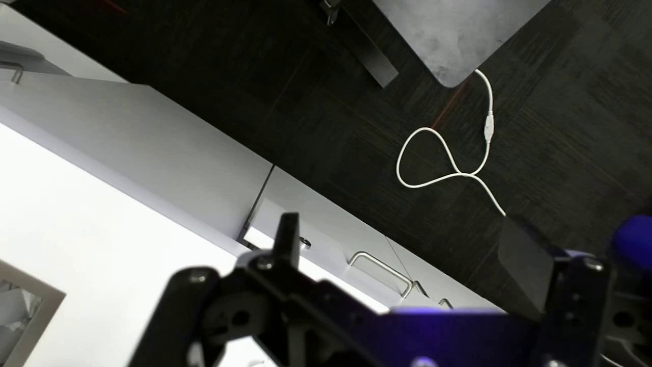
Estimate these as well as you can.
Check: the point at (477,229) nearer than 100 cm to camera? No.
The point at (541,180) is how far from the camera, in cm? About 137.5 cm.
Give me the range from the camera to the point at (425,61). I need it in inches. About 18.8 in.
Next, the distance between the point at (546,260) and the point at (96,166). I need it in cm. About 44.2 cm.
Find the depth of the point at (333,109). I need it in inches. About 49.2 in.
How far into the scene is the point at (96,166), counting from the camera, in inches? About 16.4 in.
